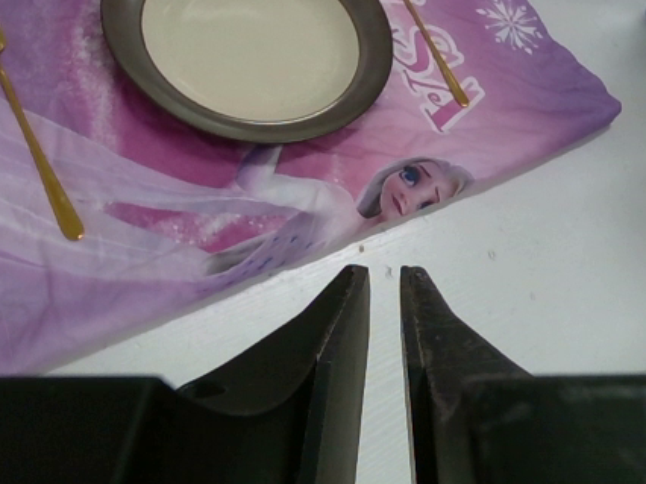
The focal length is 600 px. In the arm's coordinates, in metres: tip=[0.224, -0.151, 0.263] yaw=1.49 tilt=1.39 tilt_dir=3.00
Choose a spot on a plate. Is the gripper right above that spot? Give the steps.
Plate: pixel (240, 25)
Where the gripper would land: (265, 425)
Offset right in the image ≈ -0.053 m
Offset up in the image ≈ 0.306 m
Image right, in the arm's axes = (cos(yaw), sin(yaw)) = (cos(1.49), sin(1.49)) = (0.081, 0.997)
Image up, in the arm's axes = (-sin(yaw), cos(yaw)) = (-0.997, 0.081)
Move = offset right × image right + offset up × image up = -0.053 × (0.081, 0.997) + 0.306 × (-0.997, 0.081) = (-0.309, -0.028) m
New position = tip + move = (0.224, -0.151) + (-0.309, -0.028) = (-0.085, -0.179) m
Distance to move = √((-0.309)² + (-0.028)²) = 0.310 m
Lined up (within 0.02 m)? 0.310 ≥ 0.02, so no
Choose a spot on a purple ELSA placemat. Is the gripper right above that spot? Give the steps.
Purple ELSA placemat: pixel (190, 211)
Where the gripper would land: (265, 425)
Offset right in the image ≈ -0.064 m
Offset up in the image ≈ 0.132 m
Image right, in the arm's axes = (cos(yaw), sin(yaw)) = (cos(1.49), sin(1.49)) = (0.081, 0.997)
Image up, in the arm's axes = (-sin(yaw), cos(yaw)) = (-0.997, 0.081)
Move = offset right × image right + offset up × image up = -0.064 × (0.081, 0.997) + 0.132 × (-0.997, 0.081) = (-0.137, -0.053) m
New position = tip + move = (0.224, -0.151) + (-0.137, -0.053) = (0.087, -0.204) m
Distance to move = √((-0.137)² + (-0.053)²) = 0.147 m
Lined up (within 0.02 m)? 0.147 ≥ 0.02, so no
